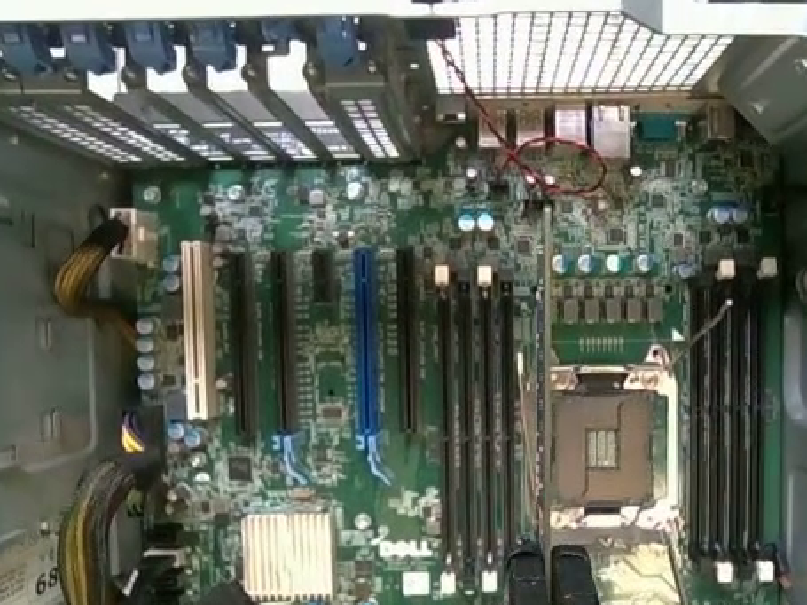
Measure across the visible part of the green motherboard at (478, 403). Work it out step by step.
Actual span ~ 30.8 cm
Edge pixels: (166, 437), (780, 372)
Span in pixels = sqrt((780 - 166)**2 + (437 - 372)**2) = 617 px
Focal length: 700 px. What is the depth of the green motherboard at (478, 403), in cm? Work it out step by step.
Distance from the camera = focal length * actual span / span in pixels = 700 * 30.8 / 617 = 34.9 cm
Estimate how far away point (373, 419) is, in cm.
34.4
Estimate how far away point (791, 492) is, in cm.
34.4
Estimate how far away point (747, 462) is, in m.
0.351
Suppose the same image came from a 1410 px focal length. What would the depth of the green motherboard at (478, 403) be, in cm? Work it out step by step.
Distance from the camera = focal length * actual span / span in pixels = 1410 * 30.8 / 617 = 70.4 cm
